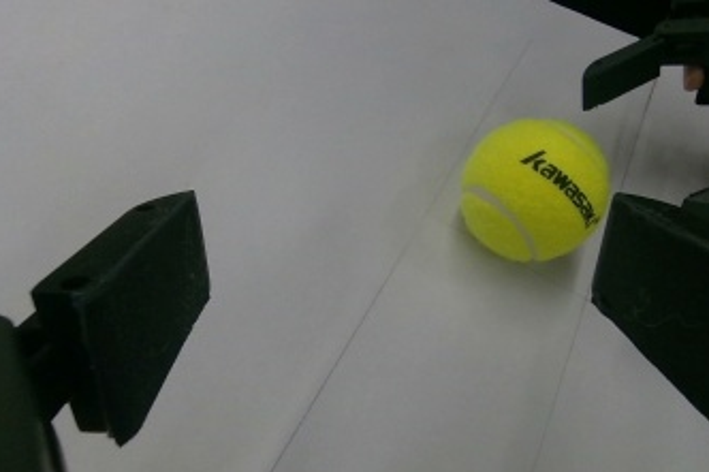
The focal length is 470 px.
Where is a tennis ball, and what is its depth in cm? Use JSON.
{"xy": [537, 186], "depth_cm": 19.0}
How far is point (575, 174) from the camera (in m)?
0.19
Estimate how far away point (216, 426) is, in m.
0.18
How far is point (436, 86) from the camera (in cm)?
29.9
